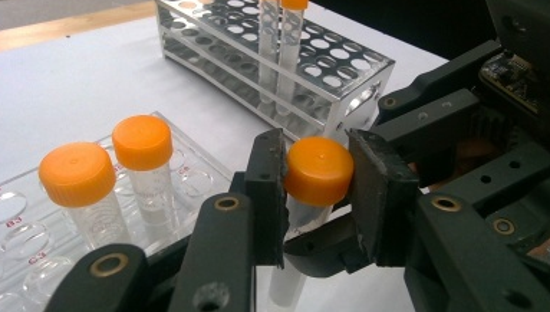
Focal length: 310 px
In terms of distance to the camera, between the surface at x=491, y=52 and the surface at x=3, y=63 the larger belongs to the surface at x=3, y=63.
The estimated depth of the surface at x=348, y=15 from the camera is 48.1 inches.
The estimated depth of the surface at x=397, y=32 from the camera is 43.2 inches.
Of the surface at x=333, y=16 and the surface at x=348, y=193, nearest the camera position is the surface at x=348, y=193.
